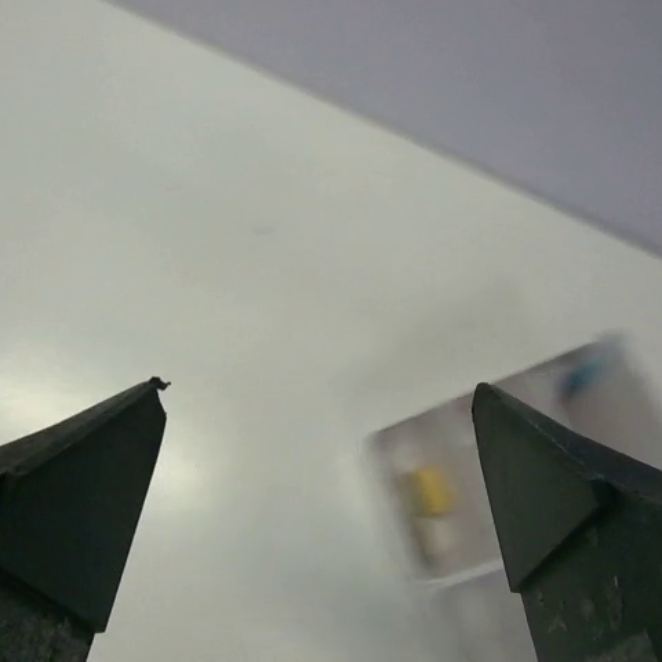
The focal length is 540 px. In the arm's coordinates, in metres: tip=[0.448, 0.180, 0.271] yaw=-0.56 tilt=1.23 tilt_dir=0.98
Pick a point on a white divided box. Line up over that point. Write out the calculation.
White divided box: pixel (590, 386)
Spot straight below the gripper: (291, 478)
Gap right in the picture: about 0.177 m
Gap up in the picture: about 0.049 m
Picture right, in the arm's axes = (cos(yaw), sin(yaw)) = (cos(-0.56), sin(-0.56)) = (0.847, -0.531)
Picture up, in the arm's axes = (-sin(yaw), cos(yaw)) = (0.531, 0.847)
Move = gap right * picture right + gap up * picture up = 0.177 * (0.847, -0.531) + 0.049 * (0.531, 0.847) = (0.176, -0.052) m
Target = tip + move = (0.448, 0.180) + (0.176, -0.052) = (0.624, 0.128) m
Length of the move = sqrt(0.176^2 + (-0.052)^2) = 0.184 m
Already lined up (within 0.02 m)? 0.184 >= 0.02, so no
